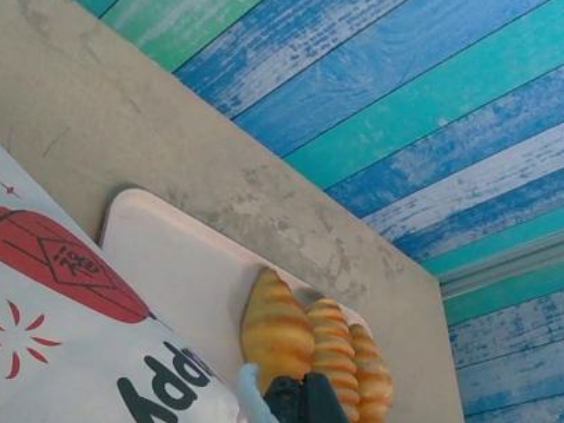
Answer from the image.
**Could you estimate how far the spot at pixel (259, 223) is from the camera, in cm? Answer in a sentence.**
The range from the camera to the spot at pixel (259, 223) is 59.8 centimetres.

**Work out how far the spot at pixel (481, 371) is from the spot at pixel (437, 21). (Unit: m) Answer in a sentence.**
The estimated distance from the spot at pixel (437, 21) to the spot at pixel (481, 371) is 0.602 metres.

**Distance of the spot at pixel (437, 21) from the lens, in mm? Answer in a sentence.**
From the lens, the spot at pixel (437, 21) is about 565 millimetres away.

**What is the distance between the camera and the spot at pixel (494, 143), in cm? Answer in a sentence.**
The depth of the spot at pixel (494, 143) is 71.6 centimetres.

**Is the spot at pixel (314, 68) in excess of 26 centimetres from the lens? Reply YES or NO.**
YES.

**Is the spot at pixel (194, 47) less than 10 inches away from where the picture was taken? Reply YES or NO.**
NO.

